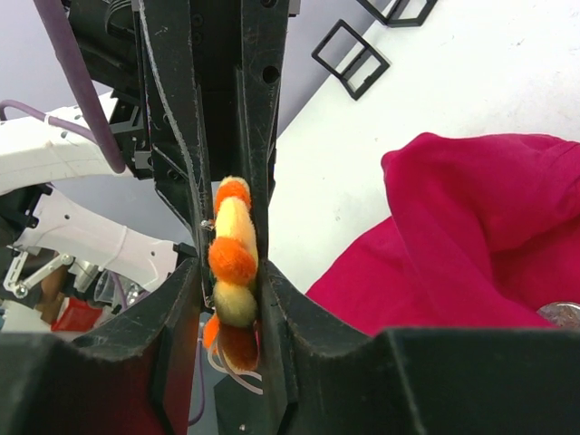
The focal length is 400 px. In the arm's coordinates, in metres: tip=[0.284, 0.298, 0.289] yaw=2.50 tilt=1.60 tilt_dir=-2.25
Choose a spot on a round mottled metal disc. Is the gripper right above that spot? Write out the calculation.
Round mottled metal disc: at (567, 314)
Spot straight below the gripper: (543, 405)
Error right in the picture ~ 0.044 m
Error up in the picture ~ 0.050 m
Picture right, in the arm's axes = (cos(yaw), sin(yaw)) = (cos(2.50), sin(2.50)) = (-0.801, 0.598)
Picture up, in the arm's axes = (-sin(yaw), cos(yaw)) = (-0.598, -0.801)
Move = error right * picture right + error up * picture up = 0.044 * (-0.801, 0.598) + 0.050 * (-0.598, -0.801) = (-0.065, -0.014) m
Goal = tip + move = (0.284, 0.298) + (-0.065, -0.014) = (0.219, 0.284) m
Distance to move = sqrt((-0.065)**2 + (-0.014)**2) = 0.066 m
Lined up (within 0.02 m)? 0.066 >= 0.02, so no
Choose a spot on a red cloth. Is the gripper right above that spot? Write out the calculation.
Red cloth: at (496, 244)
Spot straight below the gripper: (543, 405)
Error right in the picture ~ 0.034 m, ignoring height (the point only appears left of the landing spot because of the viewpoint)
Error up in the picture ~ 0.104 m
Picture right, in the arm's axes = (cos(yaw), sin(yaw)) = (cos(2.50), sin(2.50)) = (-0.801, 0.598)
Picture up, in the arm's axes = (-sin(yaw), cos(yaw)) = (-0.598, -0.801)
Move = error right * picture right + error up * picture up = 0.034 * (-0.801, 0.598) + 0.104 * (-0.598, -0.801) = (-0.089, -0.063) m
Goal = tip + move = (0.284, 0.298) + (-0.089, -0.063) = (0.195, 0.235) m
Distance to move = sqrt((-0.089)**2 + (-0.063)**2) = 0.109 m
Lined up (within 0.02 m)? 0.109 >= 0.02, so no
